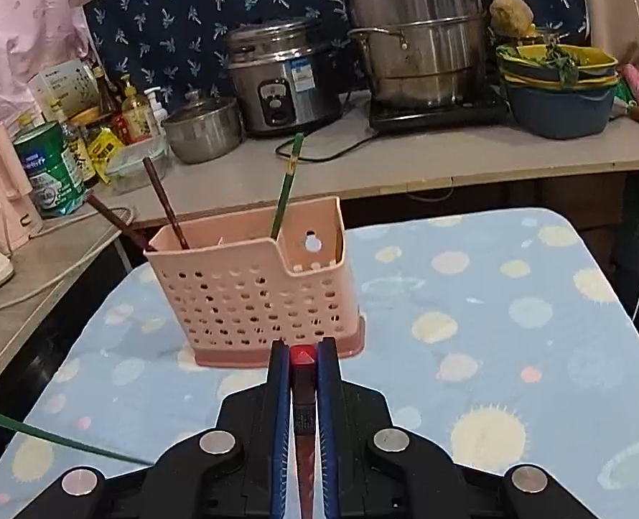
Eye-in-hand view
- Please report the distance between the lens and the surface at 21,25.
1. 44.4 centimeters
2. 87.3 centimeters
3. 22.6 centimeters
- 2
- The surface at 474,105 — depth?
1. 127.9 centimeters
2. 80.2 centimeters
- 2
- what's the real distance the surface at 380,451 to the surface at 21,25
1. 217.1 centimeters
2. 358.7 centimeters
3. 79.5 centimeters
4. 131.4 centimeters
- 4
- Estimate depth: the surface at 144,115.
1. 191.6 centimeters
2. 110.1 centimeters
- 2
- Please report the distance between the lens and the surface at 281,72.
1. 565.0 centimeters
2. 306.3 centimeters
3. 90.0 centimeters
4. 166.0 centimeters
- 3
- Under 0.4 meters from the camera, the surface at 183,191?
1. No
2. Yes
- 1
